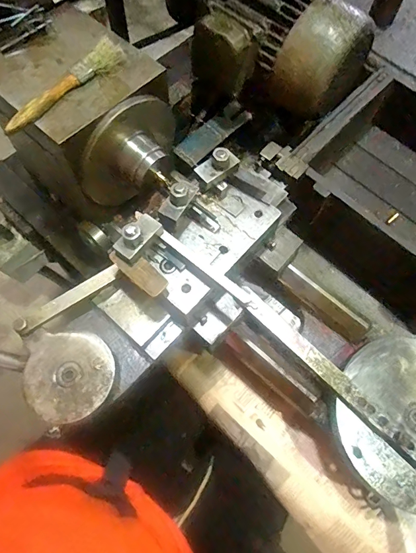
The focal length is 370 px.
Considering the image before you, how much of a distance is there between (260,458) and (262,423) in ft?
0.146

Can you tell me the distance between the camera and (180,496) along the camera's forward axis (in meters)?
0.589

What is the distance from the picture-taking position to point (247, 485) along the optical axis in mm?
582

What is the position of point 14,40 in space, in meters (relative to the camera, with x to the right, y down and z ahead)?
(-0.221, -0.271, 0.418)

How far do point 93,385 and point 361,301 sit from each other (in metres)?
0.455

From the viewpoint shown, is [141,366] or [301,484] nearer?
[141,366]

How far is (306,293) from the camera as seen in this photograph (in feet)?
1.675

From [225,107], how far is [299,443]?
57.0cm

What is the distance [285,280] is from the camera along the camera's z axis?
517 mm

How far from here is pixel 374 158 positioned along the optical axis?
70.9 centimetres

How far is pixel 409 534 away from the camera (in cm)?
48.1

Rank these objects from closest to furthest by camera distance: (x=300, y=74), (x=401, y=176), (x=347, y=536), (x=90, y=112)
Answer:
(x=90, y=112), (x=347, y=536), (x=300, y=74), (x=401, y=176)

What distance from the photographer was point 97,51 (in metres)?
0.401

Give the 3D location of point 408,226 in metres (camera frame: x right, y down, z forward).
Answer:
(0.355, -0.088, 0.645)

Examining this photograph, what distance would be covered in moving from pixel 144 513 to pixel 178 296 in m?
0.262

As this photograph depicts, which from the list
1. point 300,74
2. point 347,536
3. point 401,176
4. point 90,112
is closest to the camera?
point 90,112

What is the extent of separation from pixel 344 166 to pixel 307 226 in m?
0.165

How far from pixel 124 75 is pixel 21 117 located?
120 millimetres

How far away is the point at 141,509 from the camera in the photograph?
1.513 ft

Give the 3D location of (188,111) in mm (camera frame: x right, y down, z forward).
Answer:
(-36, -301, 666)

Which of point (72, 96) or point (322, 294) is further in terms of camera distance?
point (322, 294)

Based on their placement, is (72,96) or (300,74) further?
(300,74)

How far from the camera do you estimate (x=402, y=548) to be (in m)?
0.477
